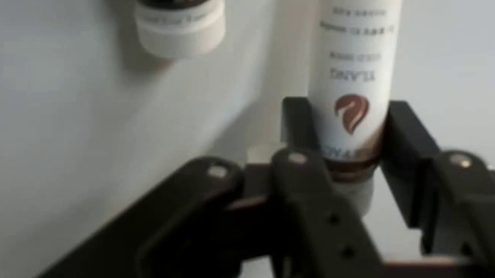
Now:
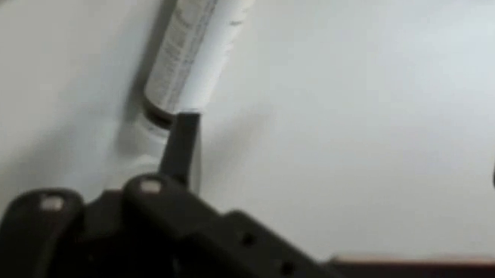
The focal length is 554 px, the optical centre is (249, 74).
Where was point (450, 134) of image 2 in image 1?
out of view
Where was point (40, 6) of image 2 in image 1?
[205, 55]
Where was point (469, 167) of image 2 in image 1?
out of view
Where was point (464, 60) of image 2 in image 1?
out of view
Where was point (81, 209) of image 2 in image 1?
on the gripper
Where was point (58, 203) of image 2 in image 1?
on the gripper
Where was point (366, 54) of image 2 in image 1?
out of view
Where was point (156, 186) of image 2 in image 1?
on the gripper
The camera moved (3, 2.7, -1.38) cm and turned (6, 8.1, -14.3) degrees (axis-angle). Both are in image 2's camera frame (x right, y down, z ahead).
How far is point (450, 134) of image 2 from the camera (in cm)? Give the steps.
Same point in image 1: out of view, so can't triangulate
Estimated depth ~ 35.3 cm
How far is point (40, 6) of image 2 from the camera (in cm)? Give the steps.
Same point in image 1: (205, 55)
Lens distortion: small
With the camera's turn undone = (205, 55) rotated by (-6, -8.1, 14.3) degrees = (124, 92)
Disparity in y = 92 - 6 = 86 px
Pixels from centre = 92 - 74 = 18 px
Depth = (focal length * move down - pixels from centre * move ahead) / disparity = (554 * 2.7 - 18 * (-1.38)) / 86 = (1495.8 - (-24.84)) / 86 = 1520.64 / 86 = 17.7 cm
